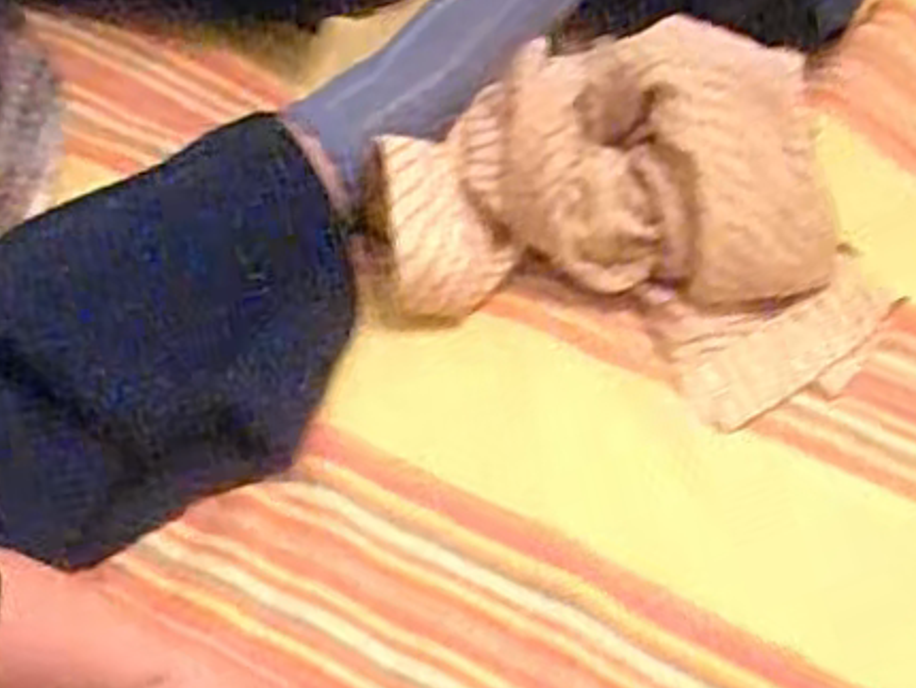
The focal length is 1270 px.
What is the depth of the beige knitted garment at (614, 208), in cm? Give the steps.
Edges: (383, 298), (899, 298)
Physical span ≈ 25.7 cm
Apparent span = 899 - 383 = 516 px
Depth = focal length * physical span / apparent span = 1270 * 25.7 / 516 = 63.3 cm
